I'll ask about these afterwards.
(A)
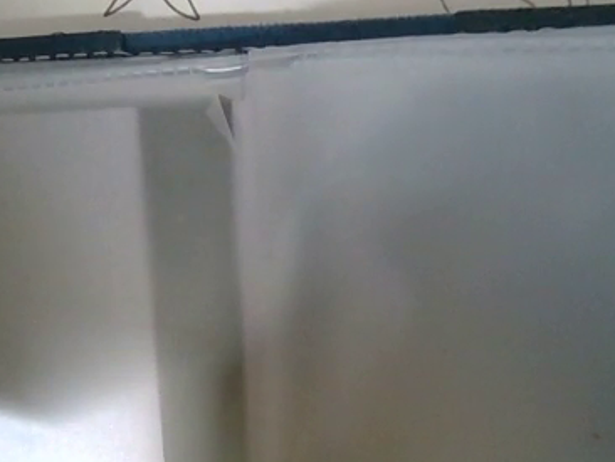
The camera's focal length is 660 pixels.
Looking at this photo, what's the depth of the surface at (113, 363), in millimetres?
88
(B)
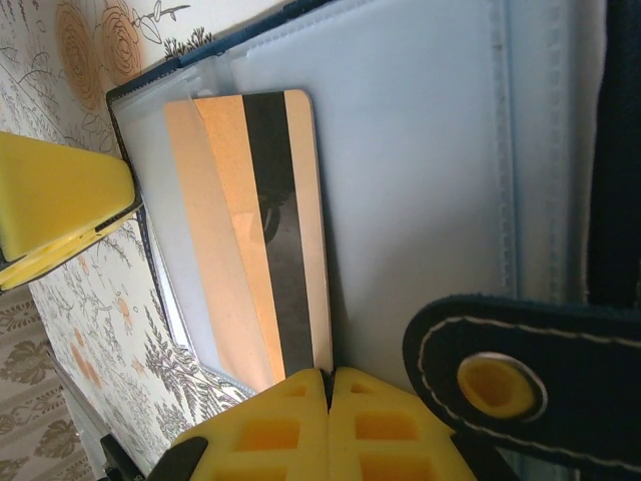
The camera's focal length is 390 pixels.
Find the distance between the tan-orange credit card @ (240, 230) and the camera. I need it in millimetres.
98
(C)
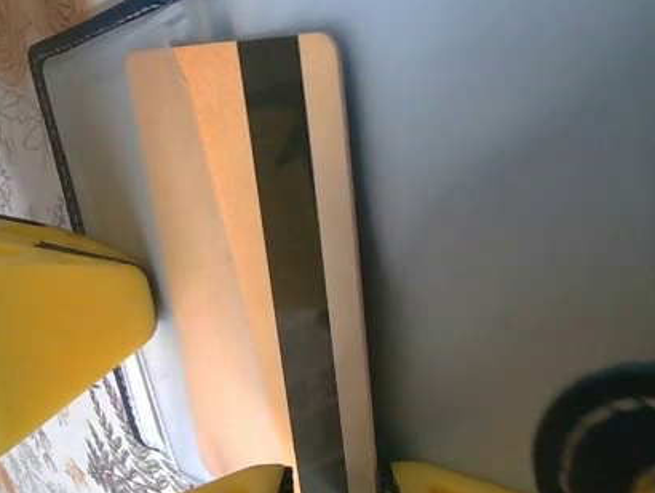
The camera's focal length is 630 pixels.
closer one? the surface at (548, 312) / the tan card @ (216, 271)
surface at (548, 312)
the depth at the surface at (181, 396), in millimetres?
140
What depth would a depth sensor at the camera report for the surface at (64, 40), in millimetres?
138
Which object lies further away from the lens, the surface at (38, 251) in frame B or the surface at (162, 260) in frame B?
surface at (162, 260) in frame B
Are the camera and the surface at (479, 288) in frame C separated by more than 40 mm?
Yes.
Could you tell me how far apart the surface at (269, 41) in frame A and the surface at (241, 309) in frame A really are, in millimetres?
34
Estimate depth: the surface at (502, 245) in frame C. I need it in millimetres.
73
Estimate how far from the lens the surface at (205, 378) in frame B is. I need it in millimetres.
170
